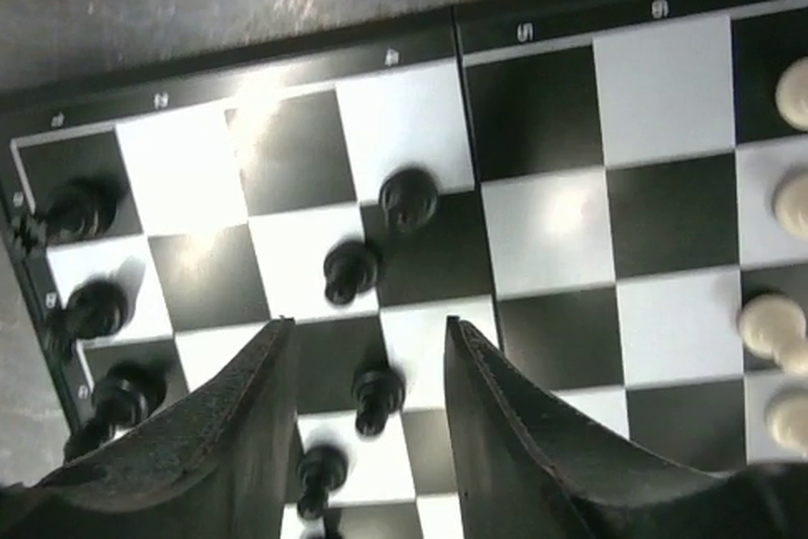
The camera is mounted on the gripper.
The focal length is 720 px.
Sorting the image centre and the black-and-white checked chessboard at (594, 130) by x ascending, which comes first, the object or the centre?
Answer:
The centre
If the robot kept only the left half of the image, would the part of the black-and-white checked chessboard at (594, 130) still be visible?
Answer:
No
